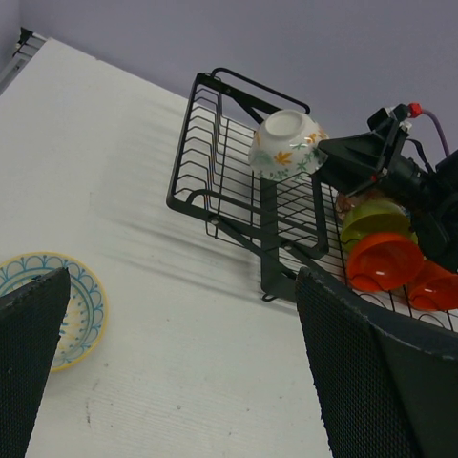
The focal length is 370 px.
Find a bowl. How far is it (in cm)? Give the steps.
Pixel: (385, 261)
Opposite edges: (347, 261), (423, 261)
Size in the image = 423 - 347 = 76 px
Physical size ~ 11.3 cm
Distance from the camera = focal length * physical size / size in the image = 370 * 11.3 / 76 = 55.0 cm
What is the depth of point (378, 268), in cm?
59.8
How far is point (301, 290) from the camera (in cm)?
14.3
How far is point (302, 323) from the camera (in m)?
0.140
